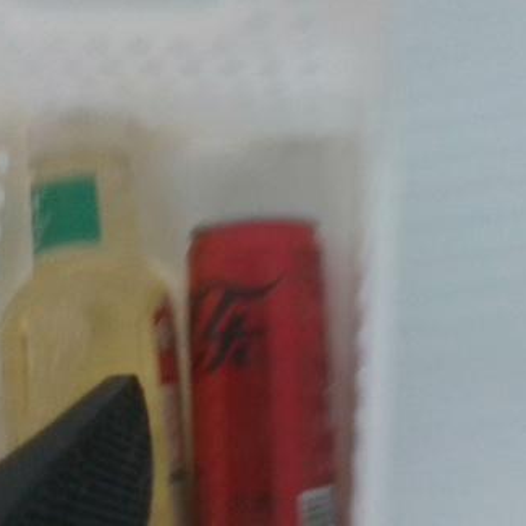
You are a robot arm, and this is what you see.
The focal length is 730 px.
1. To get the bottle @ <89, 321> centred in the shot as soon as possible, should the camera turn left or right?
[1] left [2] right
[1]
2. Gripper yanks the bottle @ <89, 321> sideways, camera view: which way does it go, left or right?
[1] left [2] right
[2]
